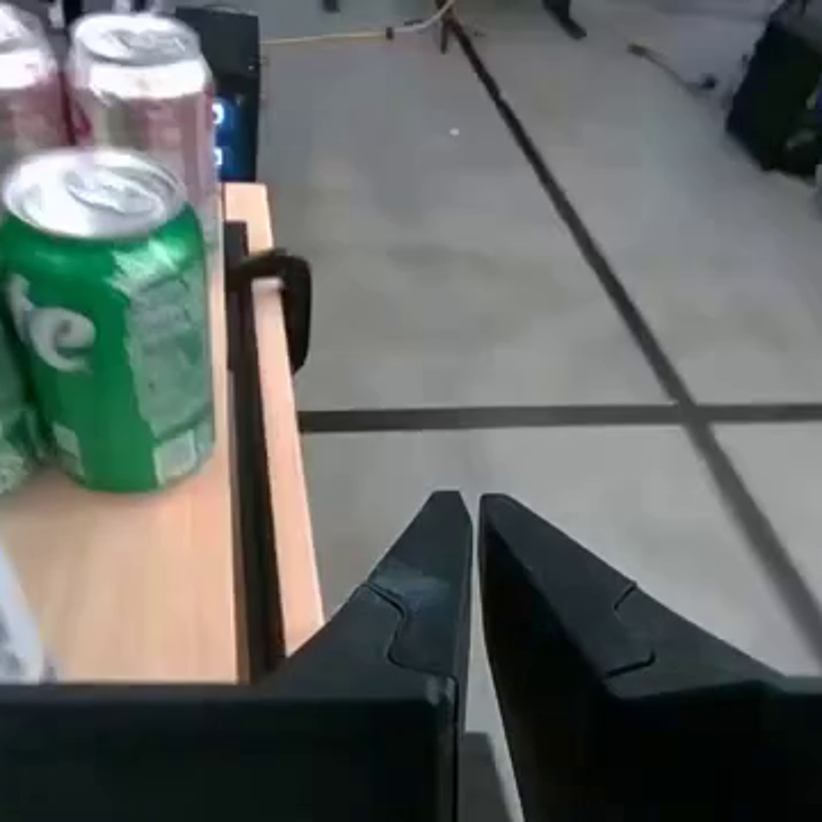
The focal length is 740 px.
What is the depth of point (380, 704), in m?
0.035
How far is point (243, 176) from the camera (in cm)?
198.7
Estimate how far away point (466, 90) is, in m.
3.252
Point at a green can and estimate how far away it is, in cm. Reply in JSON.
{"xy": [99, 227], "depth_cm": 22.5}
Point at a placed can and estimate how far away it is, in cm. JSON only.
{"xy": [140, 83], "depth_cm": 31.8}
